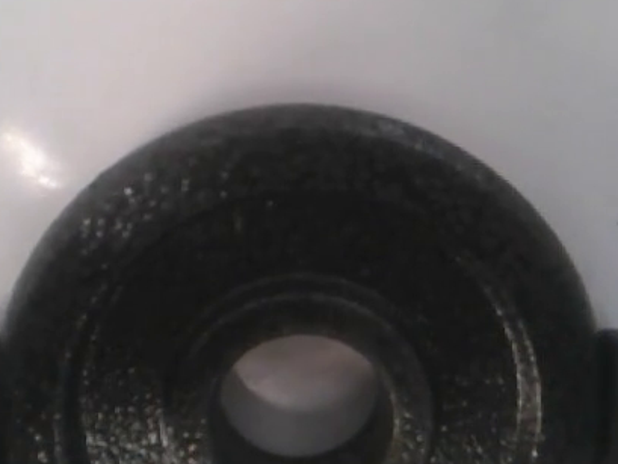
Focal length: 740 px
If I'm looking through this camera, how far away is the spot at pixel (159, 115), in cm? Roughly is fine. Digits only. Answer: 11
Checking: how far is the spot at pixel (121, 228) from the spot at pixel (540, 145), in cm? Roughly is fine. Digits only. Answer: 7
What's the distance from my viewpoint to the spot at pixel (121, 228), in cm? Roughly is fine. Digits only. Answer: 10
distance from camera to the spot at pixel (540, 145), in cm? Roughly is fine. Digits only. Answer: 12
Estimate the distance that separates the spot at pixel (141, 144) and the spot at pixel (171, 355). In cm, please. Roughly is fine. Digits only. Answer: 3
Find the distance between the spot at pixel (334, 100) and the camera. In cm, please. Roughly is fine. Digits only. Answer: 11
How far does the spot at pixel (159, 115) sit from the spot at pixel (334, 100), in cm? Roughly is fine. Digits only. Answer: 3
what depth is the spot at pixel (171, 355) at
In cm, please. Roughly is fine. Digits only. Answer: 11
